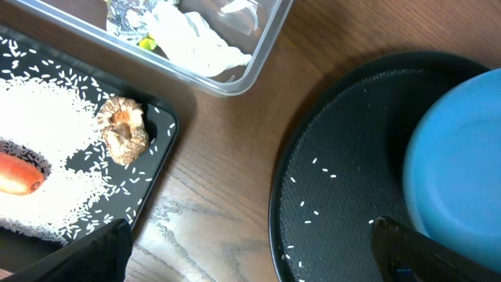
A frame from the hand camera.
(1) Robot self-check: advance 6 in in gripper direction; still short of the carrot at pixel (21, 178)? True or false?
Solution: False
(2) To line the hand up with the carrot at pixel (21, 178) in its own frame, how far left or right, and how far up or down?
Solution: Left: 0.211 m / down: 0.060 m
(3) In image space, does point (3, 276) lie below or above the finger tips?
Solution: Below
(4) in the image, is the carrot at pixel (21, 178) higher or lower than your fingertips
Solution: Higher
